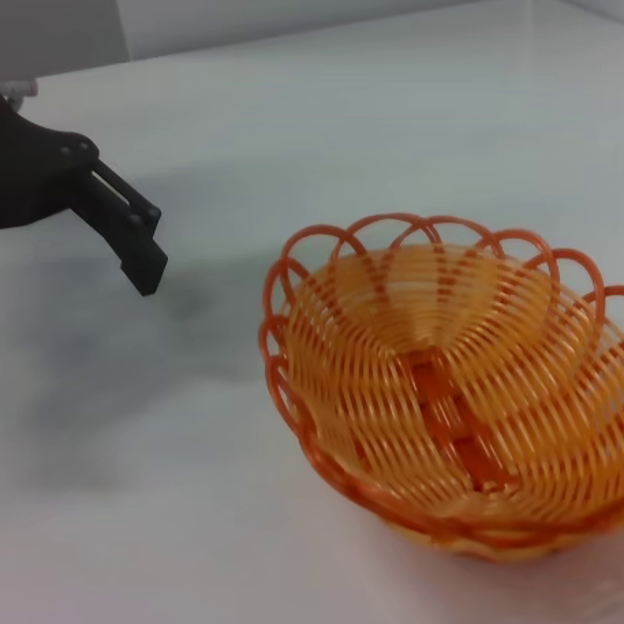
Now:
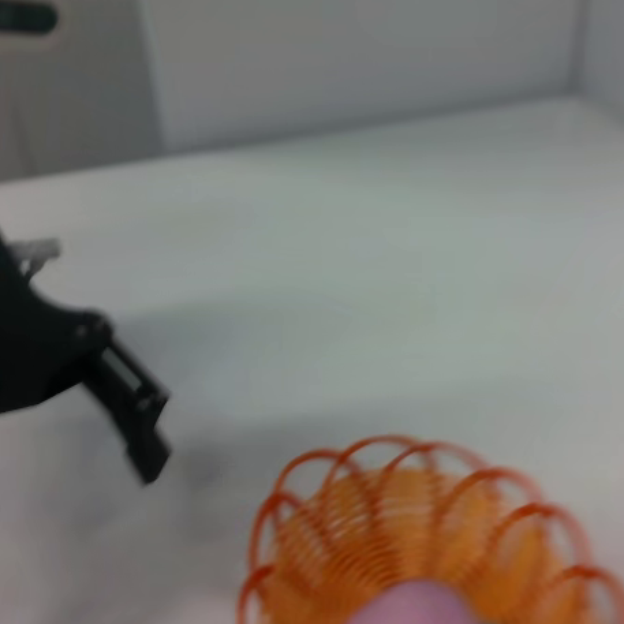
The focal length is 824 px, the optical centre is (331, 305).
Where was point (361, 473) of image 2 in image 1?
[365, 252]
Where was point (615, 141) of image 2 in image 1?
[580, 27]
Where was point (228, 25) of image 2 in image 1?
out of view
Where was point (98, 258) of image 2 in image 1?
hidden
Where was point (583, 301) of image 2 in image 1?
[565, 142]
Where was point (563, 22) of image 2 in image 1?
out of view
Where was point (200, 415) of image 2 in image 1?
[191, 251]
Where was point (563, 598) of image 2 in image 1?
[578, 329]
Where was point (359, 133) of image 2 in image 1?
[325, 35]
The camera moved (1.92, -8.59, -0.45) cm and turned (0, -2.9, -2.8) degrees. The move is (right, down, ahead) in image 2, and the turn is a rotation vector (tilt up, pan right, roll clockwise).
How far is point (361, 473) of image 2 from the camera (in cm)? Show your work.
Same point in image 1: (365, 252)
Lens distortion: small
Corrected for the turn = (365, 252) rotated by (0, 2.9, 2.8) degrees = (409, 255)
Shift in y = 255 − 473 = -218 px
Pixels from centre = 255 − 305 = -50 px
Depth = (focal length × move down − pixels from centre × move ahead) ÷ shift = (824 × (-8.59) − (-50) × (-0.45)) ÷ (-218) = (-7078.16 − 22.5) ÷ (-218) = -7100.66 ÷ (-218) = 32.6 cm
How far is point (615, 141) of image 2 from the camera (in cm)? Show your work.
Same point in image 1: (580, 27)
Lens distortion: small
Corrected for the turn = (580, 27) rotated by (0, 2.9, 2.8) degrees = (640, 36)
Shift in y = 36 − 141 = -105 px
Pixels from centre = 36 − 305 = -269 px
Depth = (focal length × move down − pixels from centre × move ahead) ÷ shift = (824 × (-8.59) − (-269) × (-0.45)) ÷ (-105) = (-7078.16 − 121.05) ÷ (-105) = -7199.21 ÷ (-105) = 68.6 cm
